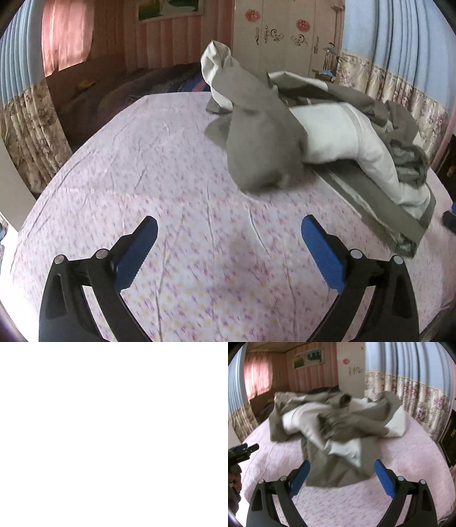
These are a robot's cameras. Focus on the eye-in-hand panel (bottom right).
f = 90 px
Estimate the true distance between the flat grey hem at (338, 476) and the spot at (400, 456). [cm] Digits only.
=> 17.5
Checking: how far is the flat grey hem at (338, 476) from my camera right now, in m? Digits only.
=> 0.179
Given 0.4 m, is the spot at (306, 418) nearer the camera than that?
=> Yes.
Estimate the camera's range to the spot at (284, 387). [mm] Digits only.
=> 2685
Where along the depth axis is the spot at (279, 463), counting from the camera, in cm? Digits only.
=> 20.6
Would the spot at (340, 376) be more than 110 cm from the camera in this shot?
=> Yes.
